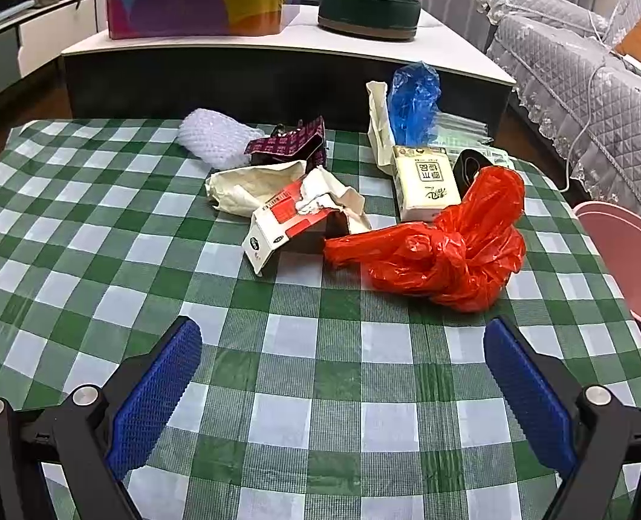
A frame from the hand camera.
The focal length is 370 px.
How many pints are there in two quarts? Four pints
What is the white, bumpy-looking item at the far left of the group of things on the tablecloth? A bundle of bubble wrap
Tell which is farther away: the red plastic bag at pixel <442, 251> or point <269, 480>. the red plastic bag at pixel <442, 251>
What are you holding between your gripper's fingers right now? Nothing
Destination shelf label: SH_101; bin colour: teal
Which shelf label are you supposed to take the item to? The item should go to the shelf labelled SH_101.
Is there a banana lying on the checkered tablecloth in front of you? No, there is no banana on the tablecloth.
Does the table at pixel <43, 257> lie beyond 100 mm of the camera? yes
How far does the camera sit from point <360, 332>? about 237 mm
